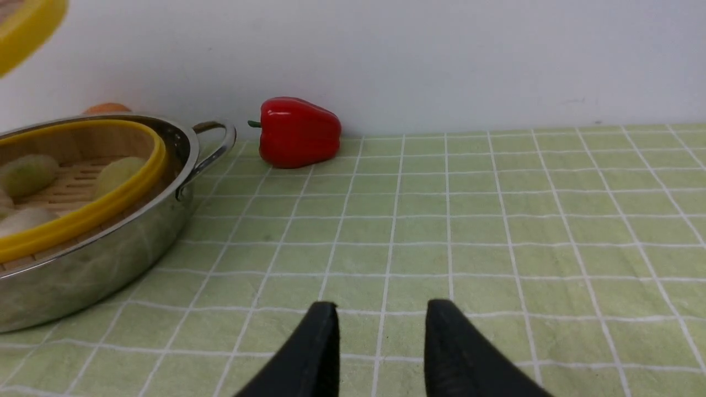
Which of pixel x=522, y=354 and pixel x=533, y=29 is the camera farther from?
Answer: pixel x=533, y=29
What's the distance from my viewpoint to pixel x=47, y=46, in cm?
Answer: 56.0
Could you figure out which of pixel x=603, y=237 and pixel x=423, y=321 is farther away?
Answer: pixel x=603, y=237
